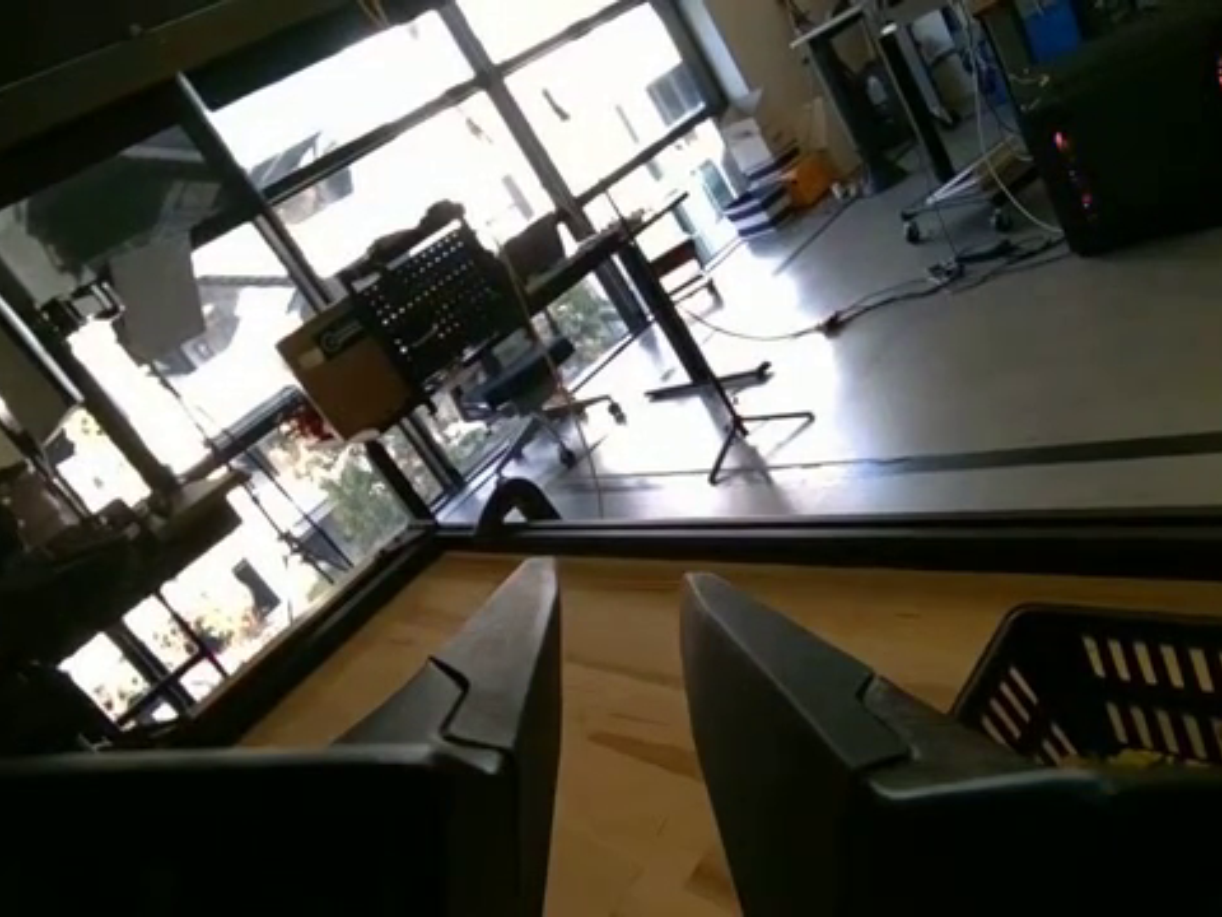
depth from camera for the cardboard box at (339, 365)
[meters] 2.497
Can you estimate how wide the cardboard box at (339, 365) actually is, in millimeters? 264
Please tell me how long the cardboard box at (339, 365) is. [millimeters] 386
